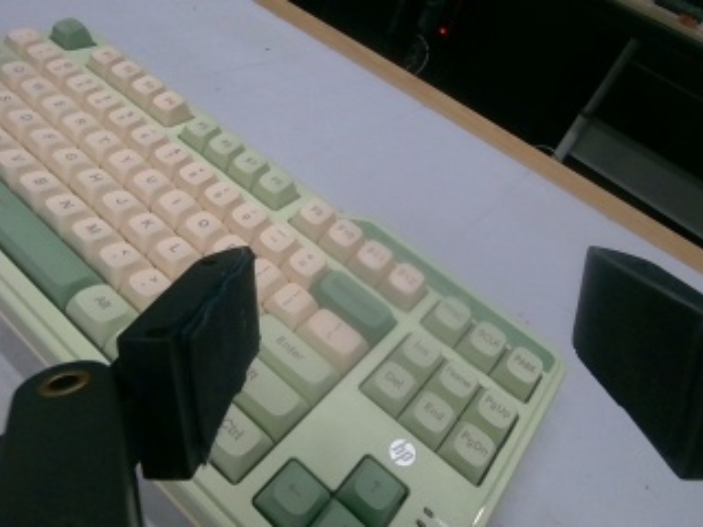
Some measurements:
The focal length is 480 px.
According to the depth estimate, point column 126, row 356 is 0.067 m from the camera.
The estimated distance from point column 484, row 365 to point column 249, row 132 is 0.236 m.
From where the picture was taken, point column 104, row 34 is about 0.388 m away.
